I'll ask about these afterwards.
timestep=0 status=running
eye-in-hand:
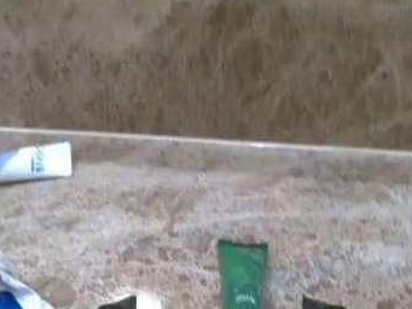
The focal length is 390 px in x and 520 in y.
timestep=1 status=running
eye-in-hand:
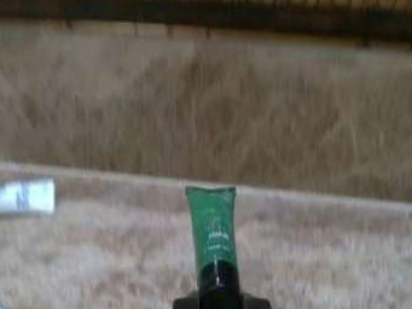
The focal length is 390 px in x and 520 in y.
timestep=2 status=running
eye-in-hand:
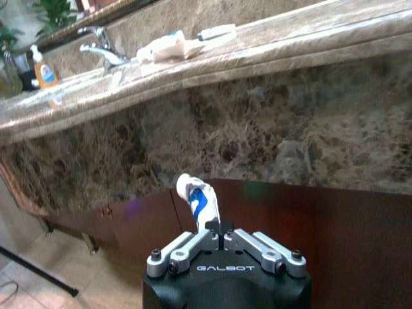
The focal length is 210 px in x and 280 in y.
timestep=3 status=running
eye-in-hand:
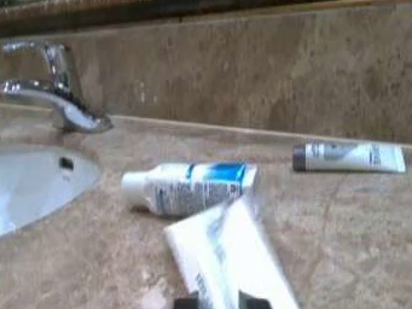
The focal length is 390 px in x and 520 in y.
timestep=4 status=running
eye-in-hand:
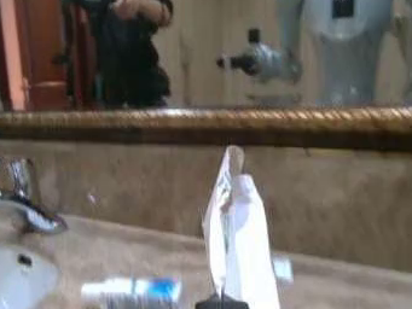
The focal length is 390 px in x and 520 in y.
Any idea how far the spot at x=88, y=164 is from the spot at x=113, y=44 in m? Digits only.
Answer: 1.091
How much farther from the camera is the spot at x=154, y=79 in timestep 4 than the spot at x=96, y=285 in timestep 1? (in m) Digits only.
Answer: 1.599
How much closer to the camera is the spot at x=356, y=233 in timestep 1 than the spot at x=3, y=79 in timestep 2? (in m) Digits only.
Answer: 0.720
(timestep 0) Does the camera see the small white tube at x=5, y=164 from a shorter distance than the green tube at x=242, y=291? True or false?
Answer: false
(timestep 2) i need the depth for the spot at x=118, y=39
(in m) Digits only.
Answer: 0.835
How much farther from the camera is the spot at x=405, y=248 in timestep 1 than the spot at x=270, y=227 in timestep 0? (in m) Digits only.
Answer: 0.053
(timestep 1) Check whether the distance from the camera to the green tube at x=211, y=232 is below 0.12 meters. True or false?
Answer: false
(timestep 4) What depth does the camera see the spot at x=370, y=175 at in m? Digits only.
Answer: 0.556
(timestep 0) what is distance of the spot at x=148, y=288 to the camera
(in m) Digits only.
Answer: 0.271
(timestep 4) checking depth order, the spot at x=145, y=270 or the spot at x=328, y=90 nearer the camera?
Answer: spot at x=145, y=270
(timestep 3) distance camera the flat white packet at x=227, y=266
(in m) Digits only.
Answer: 0.242
